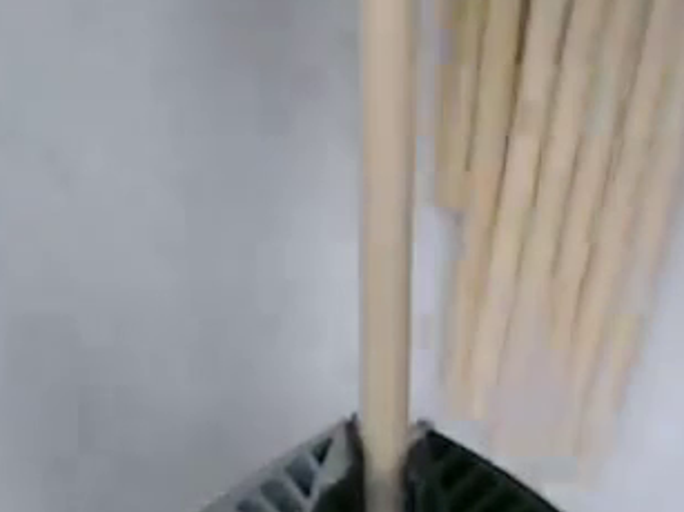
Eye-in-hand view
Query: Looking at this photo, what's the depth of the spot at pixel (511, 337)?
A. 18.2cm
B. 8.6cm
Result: A
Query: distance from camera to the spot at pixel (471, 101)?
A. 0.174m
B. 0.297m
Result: A
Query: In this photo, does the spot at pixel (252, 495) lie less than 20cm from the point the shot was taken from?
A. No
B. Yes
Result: B
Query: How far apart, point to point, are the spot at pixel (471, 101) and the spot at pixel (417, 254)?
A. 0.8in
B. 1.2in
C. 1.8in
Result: B
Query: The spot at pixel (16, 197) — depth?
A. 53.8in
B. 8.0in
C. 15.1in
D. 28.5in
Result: B
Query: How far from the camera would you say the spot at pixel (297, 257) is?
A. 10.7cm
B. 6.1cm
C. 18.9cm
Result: C
